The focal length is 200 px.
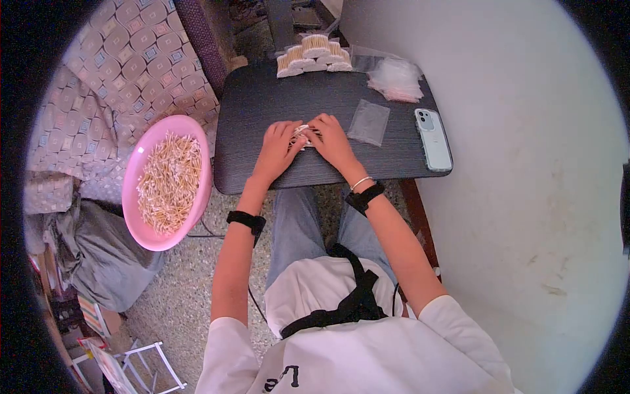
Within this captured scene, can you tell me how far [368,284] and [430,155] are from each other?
12.91 inches

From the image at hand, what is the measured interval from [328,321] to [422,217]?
2.135 feet

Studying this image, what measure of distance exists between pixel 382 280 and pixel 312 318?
0.583 ft

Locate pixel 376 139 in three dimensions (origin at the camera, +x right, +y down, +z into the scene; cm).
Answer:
(10.3, -15.3, 42.2)

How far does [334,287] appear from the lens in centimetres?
39.4

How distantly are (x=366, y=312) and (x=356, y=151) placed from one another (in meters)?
0.33

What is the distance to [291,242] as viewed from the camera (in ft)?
1.72

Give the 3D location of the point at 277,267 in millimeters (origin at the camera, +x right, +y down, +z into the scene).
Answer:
(-135, 153, 491)

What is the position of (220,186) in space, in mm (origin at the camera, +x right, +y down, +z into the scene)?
(-276, -57, 452)

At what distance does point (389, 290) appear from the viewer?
0.42m

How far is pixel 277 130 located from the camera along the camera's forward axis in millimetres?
375

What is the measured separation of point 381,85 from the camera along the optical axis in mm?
437

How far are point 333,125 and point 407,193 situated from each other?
60.6cm

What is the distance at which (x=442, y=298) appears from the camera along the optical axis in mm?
243

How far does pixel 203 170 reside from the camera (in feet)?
1.18

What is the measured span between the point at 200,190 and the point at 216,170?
4.75 inches

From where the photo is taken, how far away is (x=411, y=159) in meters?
0.42

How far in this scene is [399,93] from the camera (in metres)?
0.44
